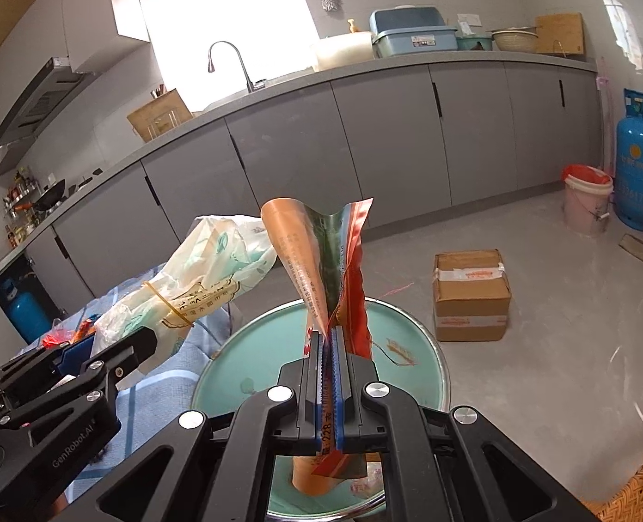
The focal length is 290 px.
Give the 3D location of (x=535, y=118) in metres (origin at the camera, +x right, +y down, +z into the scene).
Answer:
(1.041, -0.702, 0.965)

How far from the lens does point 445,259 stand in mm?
788

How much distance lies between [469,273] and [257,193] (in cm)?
85.4

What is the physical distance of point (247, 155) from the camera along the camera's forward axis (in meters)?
1.052

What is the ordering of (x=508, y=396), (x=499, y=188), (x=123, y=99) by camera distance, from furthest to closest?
1. (x=123, y=99)
2. (x=499, y=188)
3. (x=508, y=396)

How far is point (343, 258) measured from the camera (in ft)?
0.452

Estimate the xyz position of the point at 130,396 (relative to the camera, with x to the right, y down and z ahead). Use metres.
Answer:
(-0.210, 0.147, 0.236)

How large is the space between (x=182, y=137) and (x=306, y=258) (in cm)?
112.9

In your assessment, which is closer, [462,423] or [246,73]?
[462,423]

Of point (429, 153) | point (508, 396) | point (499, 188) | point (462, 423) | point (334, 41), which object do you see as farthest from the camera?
point (499, 188)

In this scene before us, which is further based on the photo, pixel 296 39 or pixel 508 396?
pixel 296 39

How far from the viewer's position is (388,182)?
1143mm

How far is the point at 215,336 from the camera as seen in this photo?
1.210ft

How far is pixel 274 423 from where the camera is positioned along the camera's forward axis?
0.226ft

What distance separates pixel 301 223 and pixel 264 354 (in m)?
0.207

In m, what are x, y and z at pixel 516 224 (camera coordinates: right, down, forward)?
(0.891, -0.170, 1.080)

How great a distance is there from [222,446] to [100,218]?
1.542 metres

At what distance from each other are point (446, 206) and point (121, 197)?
1.514 metres

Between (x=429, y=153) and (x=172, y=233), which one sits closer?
(x=429, y=153)

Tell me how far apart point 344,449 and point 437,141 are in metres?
1.224

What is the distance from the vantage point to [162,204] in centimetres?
112.3

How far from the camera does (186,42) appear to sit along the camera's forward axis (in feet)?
3.823

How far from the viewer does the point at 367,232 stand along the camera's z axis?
1270 mm
